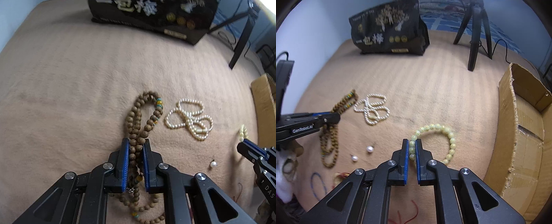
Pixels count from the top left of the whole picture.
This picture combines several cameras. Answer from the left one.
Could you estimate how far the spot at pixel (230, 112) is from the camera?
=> Somewhere near 17.6 centimetres.
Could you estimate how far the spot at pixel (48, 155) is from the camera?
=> Somewhere near 10.7 centimetres.
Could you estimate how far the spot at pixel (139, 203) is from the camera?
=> Somewhere near 10.9 centimetres.
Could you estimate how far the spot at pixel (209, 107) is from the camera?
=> Somewhere near 16.8 centimetres.
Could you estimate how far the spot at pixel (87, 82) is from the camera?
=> Somewhere near 14.5 centimetres.
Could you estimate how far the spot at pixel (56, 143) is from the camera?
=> Somewhere near 11.4 centimetres.
